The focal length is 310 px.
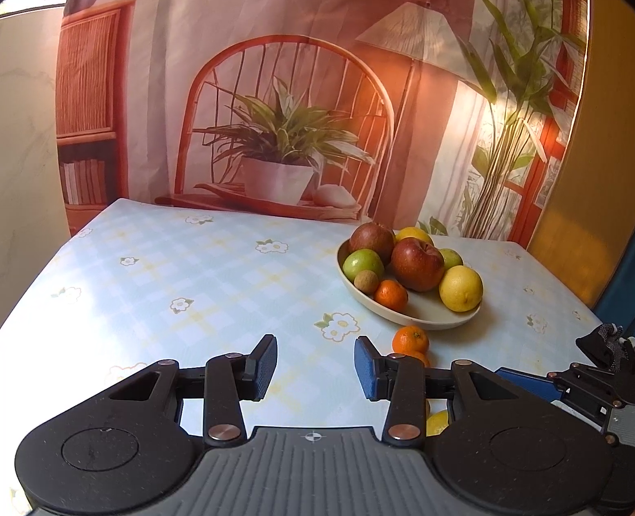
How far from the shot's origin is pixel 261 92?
1.611 ft

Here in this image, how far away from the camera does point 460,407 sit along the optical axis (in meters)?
0.070

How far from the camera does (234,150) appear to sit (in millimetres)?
548

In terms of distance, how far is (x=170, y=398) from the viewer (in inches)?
2.84

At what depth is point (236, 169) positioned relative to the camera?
22.51 inches

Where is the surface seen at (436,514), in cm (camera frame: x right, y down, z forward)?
(2.0, 4.3, 3.5)

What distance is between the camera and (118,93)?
43.8cm

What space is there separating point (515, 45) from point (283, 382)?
776 mm

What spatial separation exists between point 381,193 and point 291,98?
0.267 m

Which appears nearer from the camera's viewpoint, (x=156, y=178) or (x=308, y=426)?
(x=308, y=426)

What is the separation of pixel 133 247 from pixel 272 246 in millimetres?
196

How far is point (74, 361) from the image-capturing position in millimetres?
195

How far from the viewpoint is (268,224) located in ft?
1.569

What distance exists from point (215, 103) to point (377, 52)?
1.026ft

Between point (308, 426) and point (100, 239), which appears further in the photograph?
point (100, 239)

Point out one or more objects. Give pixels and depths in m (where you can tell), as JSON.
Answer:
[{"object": "floral tablecloth", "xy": [177, 279], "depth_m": 0.322}, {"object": "loose mandarin", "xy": [410, 339], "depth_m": 0.265}, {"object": "shallow bowl", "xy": [426, 316]}]

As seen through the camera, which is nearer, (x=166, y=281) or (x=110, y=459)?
(x=110, y=459)

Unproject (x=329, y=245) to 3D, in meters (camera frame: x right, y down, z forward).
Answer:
(0.018, -0.019, 0.454)
